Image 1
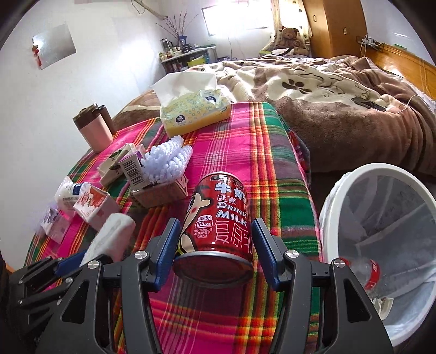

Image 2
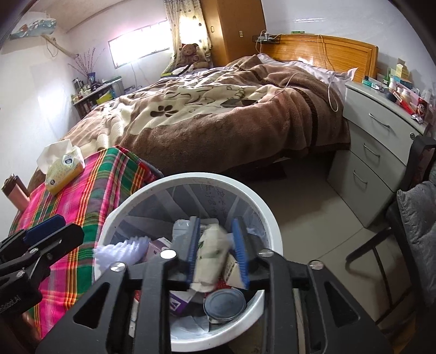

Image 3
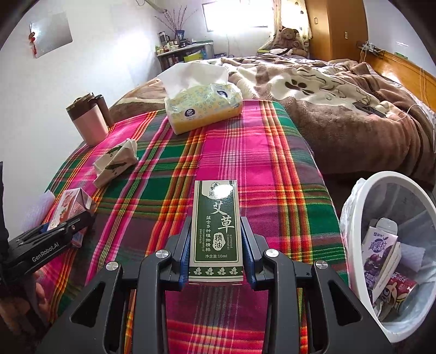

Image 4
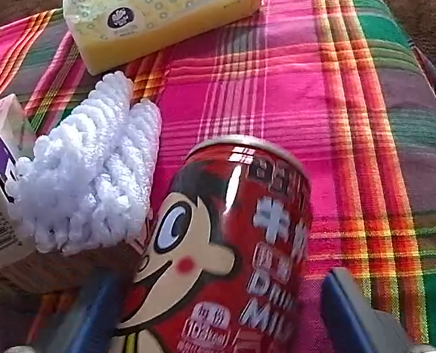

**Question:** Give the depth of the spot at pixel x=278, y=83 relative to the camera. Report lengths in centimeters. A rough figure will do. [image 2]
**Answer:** 77

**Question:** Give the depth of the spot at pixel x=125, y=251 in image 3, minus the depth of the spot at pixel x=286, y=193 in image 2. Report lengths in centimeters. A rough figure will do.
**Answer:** -67

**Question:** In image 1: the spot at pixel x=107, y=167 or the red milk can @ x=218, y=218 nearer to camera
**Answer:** red milk can @ x=218, y=218

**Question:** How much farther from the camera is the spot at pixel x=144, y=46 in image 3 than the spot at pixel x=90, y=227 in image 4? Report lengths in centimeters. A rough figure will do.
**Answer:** 137

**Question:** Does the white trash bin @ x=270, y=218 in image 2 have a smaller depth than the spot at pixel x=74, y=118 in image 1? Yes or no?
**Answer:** Yes.

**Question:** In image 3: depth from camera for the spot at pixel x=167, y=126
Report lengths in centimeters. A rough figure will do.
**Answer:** 32

